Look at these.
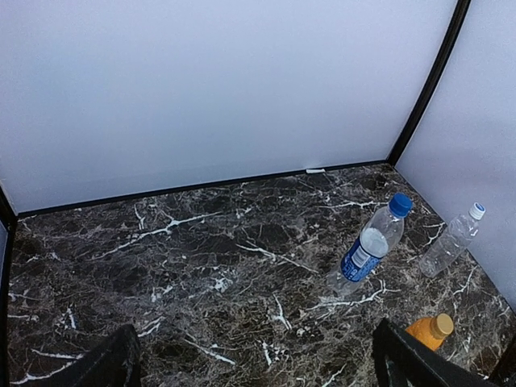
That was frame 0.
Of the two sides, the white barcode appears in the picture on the right.
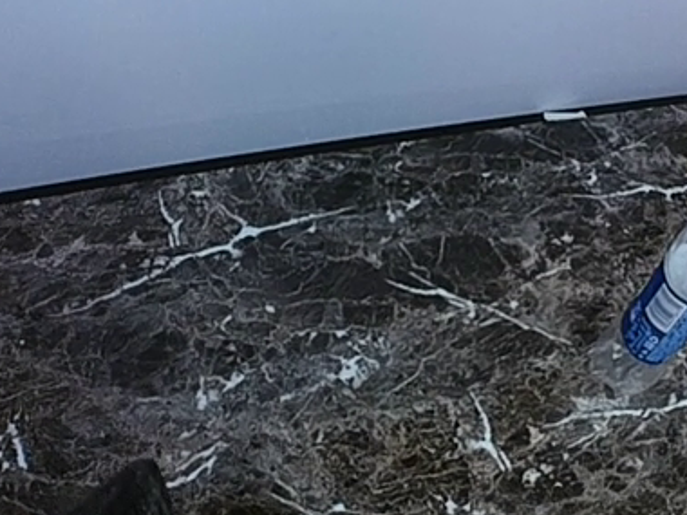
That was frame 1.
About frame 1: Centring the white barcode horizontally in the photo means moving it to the left.
